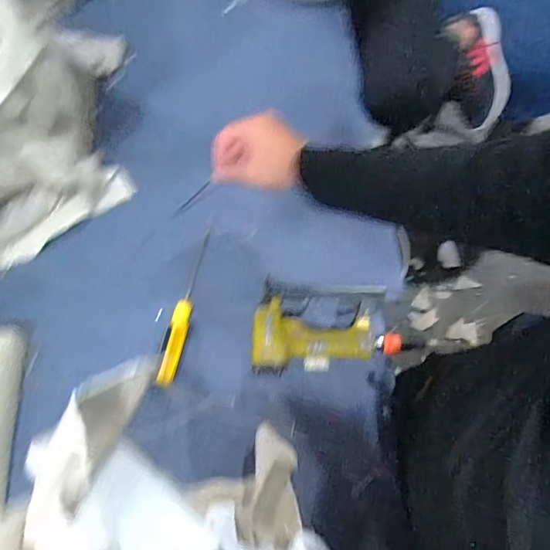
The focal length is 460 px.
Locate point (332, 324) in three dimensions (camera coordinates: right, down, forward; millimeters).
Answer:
(86, 73, 688)

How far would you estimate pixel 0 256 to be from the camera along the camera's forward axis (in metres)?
0.711

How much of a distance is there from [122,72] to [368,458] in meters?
0.770

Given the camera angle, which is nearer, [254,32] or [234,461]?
[234,461]

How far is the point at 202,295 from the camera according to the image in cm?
68.8

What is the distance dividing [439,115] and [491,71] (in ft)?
0.624

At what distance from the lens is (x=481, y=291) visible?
58.01 inches

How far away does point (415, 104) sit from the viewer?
1.276 m

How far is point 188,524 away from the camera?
0.390 m

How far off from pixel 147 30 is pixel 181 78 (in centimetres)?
12.5

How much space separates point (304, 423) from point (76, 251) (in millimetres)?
429

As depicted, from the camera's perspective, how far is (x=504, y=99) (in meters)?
1.210

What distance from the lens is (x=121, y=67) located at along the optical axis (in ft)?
2.780

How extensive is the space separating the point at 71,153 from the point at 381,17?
2.632 feet

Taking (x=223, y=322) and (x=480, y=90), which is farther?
(x=480, y=90)

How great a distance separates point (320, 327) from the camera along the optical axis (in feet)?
2.255

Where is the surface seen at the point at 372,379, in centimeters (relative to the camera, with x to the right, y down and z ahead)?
(14.1, 15.1, 66.9)

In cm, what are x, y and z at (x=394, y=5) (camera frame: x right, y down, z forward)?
(27.1, -61.3, 105.1)

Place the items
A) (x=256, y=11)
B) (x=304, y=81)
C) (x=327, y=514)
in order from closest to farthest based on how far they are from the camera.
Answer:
(x=327, y=514), (x=256, y=11), (x=304, y=81)

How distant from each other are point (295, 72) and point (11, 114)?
2.247 feet

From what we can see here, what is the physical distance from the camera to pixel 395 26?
1.112 meters

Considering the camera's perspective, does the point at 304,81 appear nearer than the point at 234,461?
No

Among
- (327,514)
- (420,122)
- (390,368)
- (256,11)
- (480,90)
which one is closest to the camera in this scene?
(327,514)
